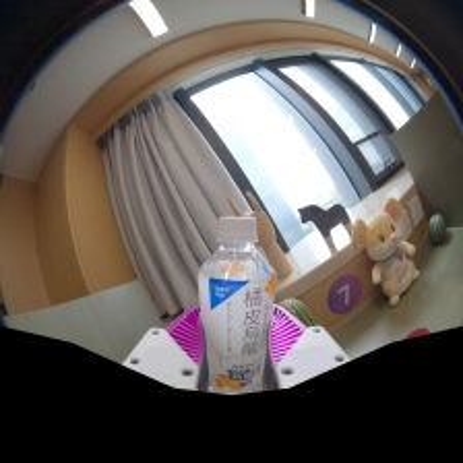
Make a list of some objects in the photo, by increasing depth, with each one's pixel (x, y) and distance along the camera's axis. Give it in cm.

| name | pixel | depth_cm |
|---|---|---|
| green striped ball | [298, 309] | 34.0 |
| purple round sticker | [346, 292] | 39.4 |
| black horse figurine | [331, 218] | 47.0 |
| wooden hand model | [265, 240] | 51.8 |
| gray curtain | [168, 189] | 76.4 |

